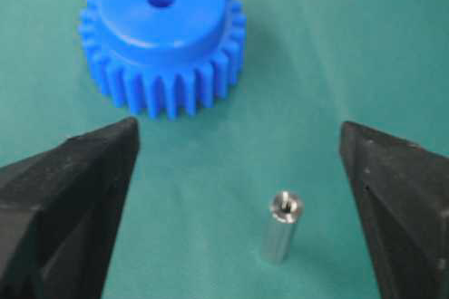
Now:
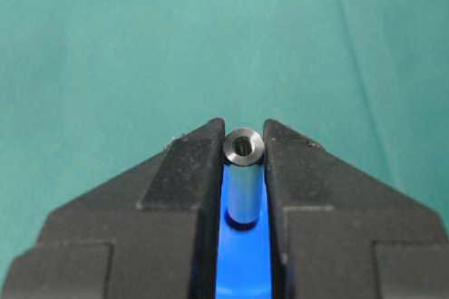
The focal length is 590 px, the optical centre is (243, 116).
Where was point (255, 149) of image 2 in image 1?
moved
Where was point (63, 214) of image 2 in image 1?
on the gripper
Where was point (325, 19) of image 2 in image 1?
out of view
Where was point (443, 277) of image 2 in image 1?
on the gripper
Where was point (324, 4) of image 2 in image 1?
out of view
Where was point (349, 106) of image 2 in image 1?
out of view
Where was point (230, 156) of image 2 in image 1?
moved
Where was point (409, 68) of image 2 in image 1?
out of view
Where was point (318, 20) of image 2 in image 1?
out of view
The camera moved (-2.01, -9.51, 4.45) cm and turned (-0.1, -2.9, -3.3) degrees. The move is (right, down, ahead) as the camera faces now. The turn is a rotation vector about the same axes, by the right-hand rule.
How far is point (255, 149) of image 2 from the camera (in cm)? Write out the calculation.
In image 1: it moved, so can't triangulate
Estimated depth ≈ 14.4 cm
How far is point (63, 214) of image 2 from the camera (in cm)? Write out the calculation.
In image 1: it moves with the camera, so can't triangulate
Estimated depth ≈ 9.2 cm
